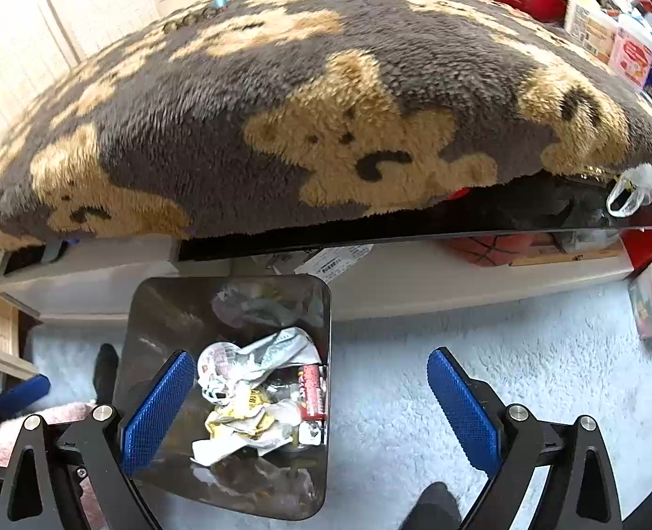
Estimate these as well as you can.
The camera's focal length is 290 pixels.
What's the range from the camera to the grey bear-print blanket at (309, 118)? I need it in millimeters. 117 mm
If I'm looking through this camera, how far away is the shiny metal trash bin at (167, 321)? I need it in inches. 8.9 in
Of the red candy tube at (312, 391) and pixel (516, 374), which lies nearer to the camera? The red candy tube at (312, 391)
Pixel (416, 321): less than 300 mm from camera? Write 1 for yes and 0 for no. 0
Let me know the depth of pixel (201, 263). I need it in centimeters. 28.0 cm
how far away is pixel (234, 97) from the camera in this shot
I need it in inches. 4.2 in
